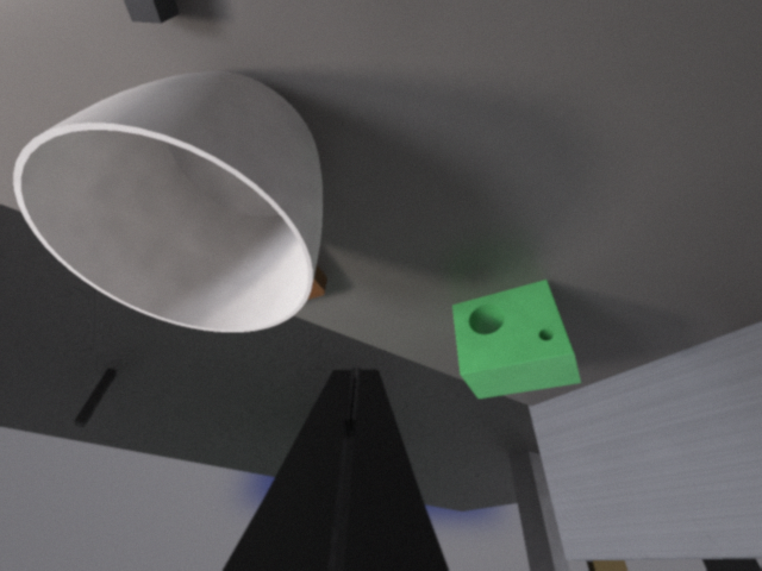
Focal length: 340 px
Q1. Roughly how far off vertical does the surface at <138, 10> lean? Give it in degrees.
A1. roughly 90°

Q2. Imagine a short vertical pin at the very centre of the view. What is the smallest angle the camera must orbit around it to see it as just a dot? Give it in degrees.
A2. roughly 49°

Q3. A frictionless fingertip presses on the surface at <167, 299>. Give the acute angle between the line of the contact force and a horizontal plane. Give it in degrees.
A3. roughly 1°

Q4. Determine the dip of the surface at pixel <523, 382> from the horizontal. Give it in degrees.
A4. roughly 0°

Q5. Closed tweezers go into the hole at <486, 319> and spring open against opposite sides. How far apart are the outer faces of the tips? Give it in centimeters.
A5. roughly 3.4 centimeters

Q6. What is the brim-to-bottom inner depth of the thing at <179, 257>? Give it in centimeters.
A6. roughly 10.1 centimeters

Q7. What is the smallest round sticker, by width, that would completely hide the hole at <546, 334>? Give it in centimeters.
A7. roughly 1.1 centimeters

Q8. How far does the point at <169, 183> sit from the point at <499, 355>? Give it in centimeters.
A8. roughly 28.9 centimeters

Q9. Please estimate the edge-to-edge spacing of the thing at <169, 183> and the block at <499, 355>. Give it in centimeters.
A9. roughly 16.7 centimeters

